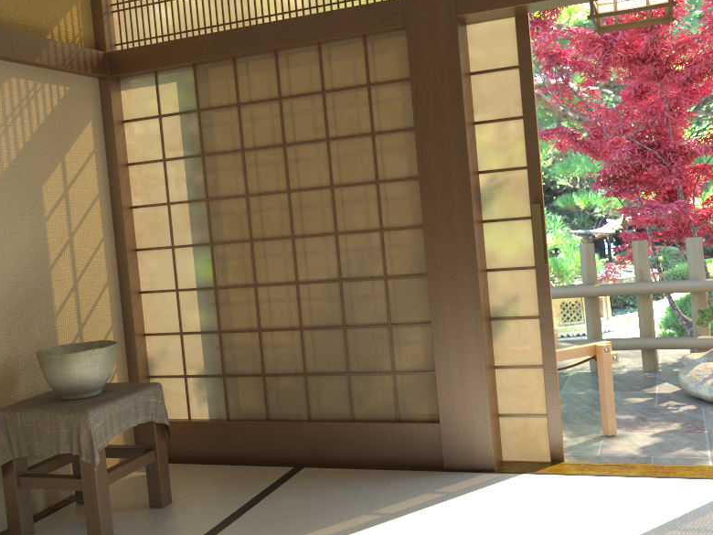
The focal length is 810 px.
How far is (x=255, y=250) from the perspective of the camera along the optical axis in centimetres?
448

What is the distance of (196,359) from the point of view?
469 centimetres

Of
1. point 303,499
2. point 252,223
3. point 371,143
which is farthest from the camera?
point 252,223

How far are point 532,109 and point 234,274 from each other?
185cm

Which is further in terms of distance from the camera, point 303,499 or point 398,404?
point 398,404

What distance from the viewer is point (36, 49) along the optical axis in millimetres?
4098

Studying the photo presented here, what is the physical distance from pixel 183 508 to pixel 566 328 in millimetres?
6939

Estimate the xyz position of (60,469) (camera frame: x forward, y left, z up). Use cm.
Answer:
(421, 152, -103)

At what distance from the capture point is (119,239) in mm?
4689

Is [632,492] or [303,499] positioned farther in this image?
[303,499]

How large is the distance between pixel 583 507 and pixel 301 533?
120 cm

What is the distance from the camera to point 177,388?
4748 millimetres

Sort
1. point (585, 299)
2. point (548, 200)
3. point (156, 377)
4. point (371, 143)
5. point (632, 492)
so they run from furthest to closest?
point (548, 200), point (585, 299), point (156, 377), point (371, 143), point (632, 492)

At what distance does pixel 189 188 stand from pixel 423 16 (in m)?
1.64

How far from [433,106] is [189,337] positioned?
1.94 meters

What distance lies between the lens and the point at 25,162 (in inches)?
161

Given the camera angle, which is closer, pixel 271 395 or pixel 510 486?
pixel 510 486

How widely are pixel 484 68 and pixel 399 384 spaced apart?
1.68 metres

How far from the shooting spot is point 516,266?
4.08 meters

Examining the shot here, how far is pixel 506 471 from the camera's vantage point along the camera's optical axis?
4.01 meters

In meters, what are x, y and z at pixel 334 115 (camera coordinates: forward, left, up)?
(4.24, 0.12, 0.80)

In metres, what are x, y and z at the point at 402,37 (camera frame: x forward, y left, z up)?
(4.06, -0.23, 1.16)

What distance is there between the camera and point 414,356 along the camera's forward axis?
420cm
